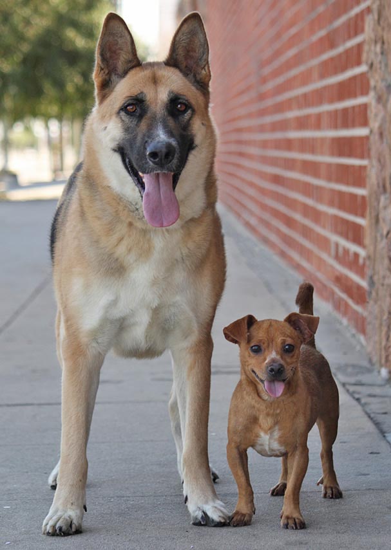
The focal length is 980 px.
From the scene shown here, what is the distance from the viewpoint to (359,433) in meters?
4.96

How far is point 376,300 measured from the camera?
6.13m

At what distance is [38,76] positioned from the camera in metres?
32.3

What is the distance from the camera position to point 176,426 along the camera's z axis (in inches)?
182

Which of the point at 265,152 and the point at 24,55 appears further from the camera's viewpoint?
the point at 24,55

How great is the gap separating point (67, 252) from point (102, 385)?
83.5 inches

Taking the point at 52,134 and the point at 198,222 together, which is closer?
the point at 198,222

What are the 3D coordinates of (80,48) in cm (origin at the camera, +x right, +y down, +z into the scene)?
(-382, -756, 3259)

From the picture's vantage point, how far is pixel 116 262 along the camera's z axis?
4.14m

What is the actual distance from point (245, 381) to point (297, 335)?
271 mm

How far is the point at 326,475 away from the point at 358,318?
9.67ft

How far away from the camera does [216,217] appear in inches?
179

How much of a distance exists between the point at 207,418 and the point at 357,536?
33.7 inches

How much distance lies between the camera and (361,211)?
6.79m

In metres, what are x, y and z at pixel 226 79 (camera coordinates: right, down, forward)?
(0.63, -3.98, 19.86)

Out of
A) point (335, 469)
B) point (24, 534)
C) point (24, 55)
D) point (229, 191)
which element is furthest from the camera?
point (24, 55)

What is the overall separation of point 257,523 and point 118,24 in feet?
7.21

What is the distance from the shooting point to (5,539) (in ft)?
12.2

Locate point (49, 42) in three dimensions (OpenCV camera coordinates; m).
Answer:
(-4.78, -7.66, 32.09)

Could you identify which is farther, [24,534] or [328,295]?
[328,295]

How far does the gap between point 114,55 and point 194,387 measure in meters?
1.50

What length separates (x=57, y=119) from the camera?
42188mm

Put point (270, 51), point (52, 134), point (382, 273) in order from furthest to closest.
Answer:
point (52, 134) → point (270, 51) → point (382, 273)
